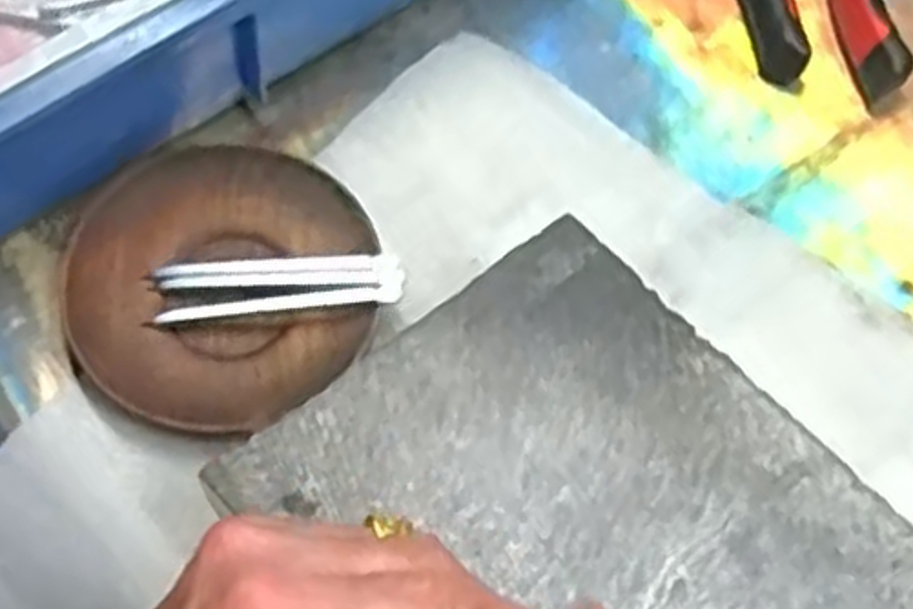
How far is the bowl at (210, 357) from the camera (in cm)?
43.6
